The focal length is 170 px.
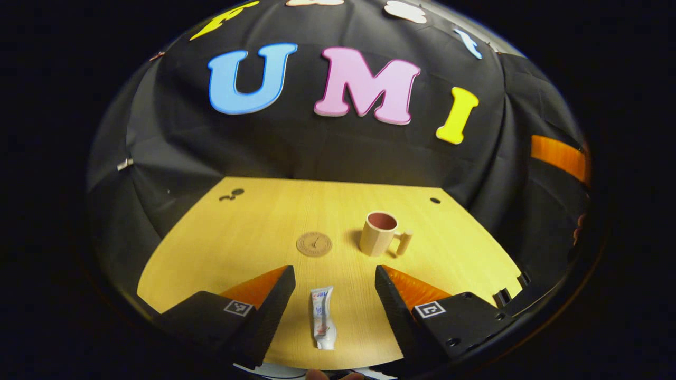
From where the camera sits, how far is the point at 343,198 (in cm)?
63.5

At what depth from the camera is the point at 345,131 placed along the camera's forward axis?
0.570m

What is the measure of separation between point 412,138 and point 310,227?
536 millimetres

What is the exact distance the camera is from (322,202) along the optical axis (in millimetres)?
593

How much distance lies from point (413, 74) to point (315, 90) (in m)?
0.370

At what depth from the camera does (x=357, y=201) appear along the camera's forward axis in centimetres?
62.4

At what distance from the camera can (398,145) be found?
619mm

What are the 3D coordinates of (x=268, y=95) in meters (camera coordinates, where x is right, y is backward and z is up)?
(-0.231, -0.433, 0.368)

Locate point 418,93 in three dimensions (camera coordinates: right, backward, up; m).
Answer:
(0.290, -0.468, 0.420)

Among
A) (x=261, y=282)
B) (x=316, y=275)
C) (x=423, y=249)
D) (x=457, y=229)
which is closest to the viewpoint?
(x=261, y=282)

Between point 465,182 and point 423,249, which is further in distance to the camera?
point 465,182

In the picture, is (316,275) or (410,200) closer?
(316,275)

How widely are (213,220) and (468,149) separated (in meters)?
1.098

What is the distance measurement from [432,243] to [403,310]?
0.460 metres

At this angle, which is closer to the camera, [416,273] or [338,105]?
[416,273]

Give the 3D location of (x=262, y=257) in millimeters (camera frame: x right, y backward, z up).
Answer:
(-179, -341, -168)

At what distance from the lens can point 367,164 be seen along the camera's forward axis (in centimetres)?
67.8

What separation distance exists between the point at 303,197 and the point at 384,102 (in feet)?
1.598

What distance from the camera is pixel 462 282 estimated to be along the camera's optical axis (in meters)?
0.295

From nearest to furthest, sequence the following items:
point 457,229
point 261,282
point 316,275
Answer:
point 261,282, point 316,275, point 457,229

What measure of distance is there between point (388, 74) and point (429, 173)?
530 mm

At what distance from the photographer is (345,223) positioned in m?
0.498

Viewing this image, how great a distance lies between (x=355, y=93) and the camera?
0.473m
